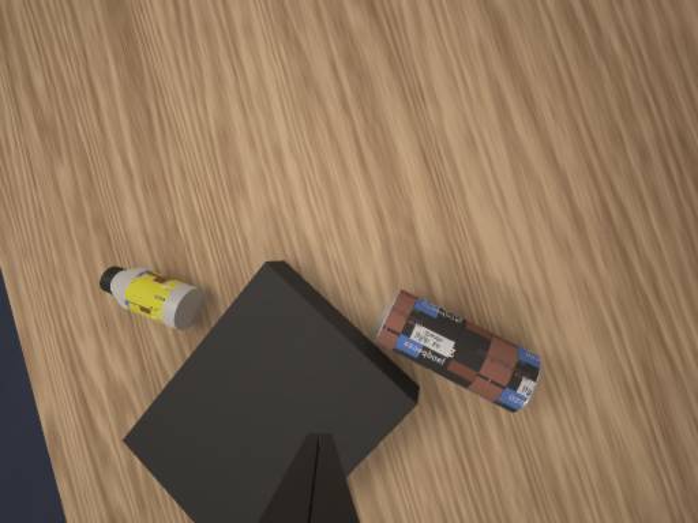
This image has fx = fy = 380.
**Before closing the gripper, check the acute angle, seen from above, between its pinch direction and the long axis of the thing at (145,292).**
17 deg.

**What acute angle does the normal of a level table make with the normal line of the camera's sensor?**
13 deg.

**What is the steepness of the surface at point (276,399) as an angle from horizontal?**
0 deg.

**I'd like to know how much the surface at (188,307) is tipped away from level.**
90 deg.

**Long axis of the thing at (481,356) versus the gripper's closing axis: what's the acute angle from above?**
25 deg.

